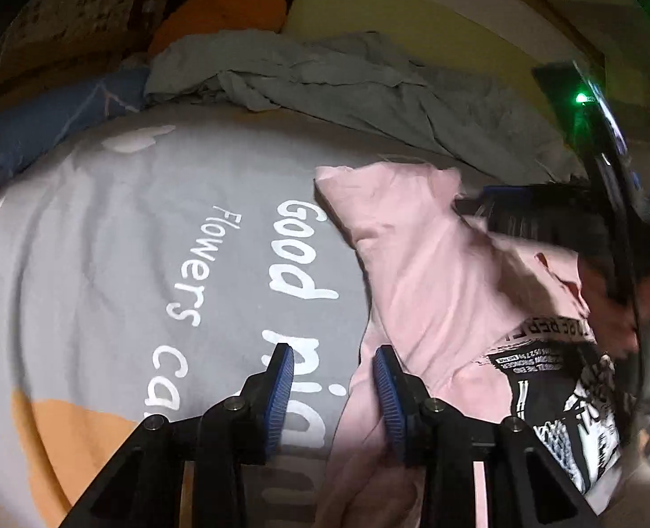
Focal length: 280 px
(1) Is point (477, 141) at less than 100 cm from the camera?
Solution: yes
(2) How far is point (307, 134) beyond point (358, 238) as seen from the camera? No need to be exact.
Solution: around 22 cm
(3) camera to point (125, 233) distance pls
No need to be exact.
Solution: around 14 cm
